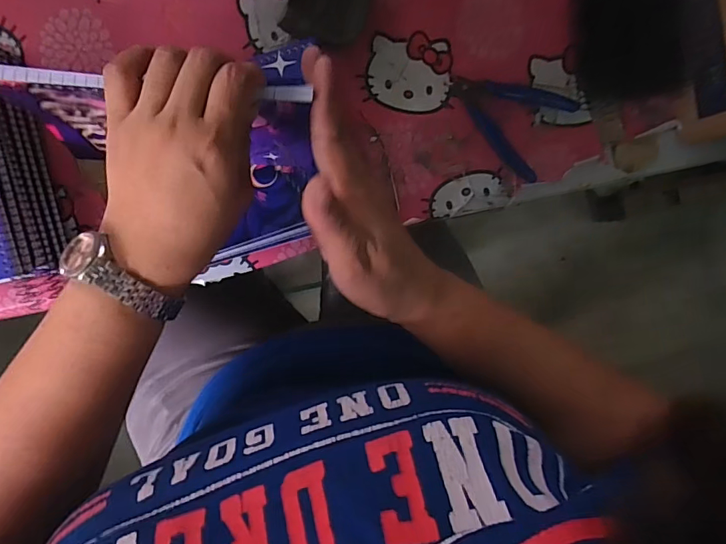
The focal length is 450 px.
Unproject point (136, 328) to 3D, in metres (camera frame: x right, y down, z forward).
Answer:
(-0.125, 0.031, 0.239)

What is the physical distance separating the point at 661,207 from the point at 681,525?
105.6 centimetres

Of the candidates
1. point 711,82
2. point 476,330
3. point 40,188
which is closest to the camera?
point 476,330

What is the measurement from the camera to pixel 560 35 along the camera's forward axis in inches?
17.46

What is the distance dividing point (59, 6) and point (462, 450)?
47.6 centimetres

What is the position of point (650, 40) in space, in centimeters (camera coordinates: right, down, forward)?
(26.0, -21.1, 43.3)

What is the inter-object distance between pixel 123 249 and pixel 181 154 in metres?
0.062

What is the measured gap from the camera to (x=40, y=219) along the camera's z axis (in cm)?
35.9

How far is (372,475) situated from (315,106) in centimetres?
19.4

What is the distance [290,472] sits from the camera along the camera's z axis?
215 mm

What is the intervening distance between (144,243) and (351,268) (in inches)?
4.41

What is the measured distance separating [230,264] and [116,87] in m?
0.212

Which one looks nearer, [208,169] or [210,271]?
[208,169]

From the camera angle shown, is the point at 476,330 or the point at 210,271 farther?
the point at 210,271

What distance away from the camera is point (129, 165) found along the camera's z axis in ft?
0.745

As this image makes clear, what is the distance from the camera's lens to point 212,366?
0.448m

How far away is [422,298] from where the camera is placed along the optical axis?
0.935ft

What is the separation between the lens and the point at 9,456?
22.3 centimetres

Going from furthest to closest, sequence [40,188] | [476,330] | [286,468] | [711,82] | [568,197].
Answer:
[568,197] → [711,82] → [40,188] → [476,330] → [286,468]

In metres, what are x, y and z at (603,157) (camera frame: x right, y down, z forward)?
(0.228, -0.109, 0.451)

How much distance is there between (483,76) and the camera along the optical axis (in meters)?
0.430

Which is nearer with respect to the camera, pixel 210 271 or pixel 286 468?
pixel 286 468

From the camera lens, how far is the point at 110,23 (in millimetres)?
388
